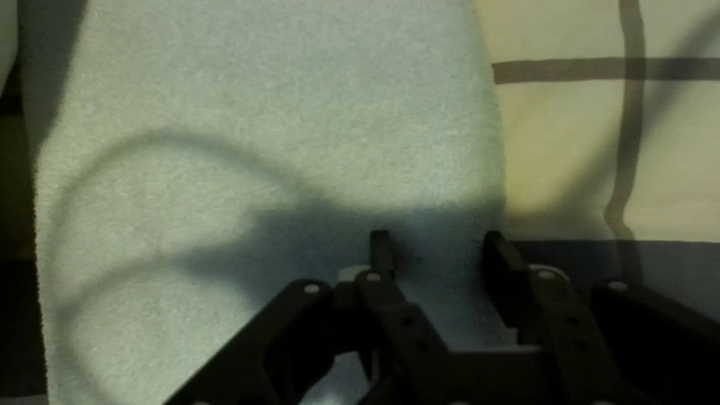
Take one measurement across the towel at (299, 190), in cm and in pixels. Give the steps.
Real size ≈ 19.7 cm
Edges: (35, 204), (502, 180)
Size in pixels = √((502 - 35)² + (204 - 180)²) = 468 px
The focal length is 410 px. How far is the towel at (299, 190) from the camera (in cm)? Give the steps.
Depth = focal length · real size / size in pixels = 410 · 19.7 / 468 = 17.3 cm
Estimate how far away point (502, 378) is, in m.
0.09
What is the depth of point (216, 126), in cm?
17.1
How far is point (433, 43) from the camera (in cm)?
16.7
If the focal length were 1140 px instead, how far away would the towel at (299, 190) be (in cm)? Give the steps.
Depth = focal length · real size / size in pixels = 1140 · 19.7 / 468 = 48.0 cm
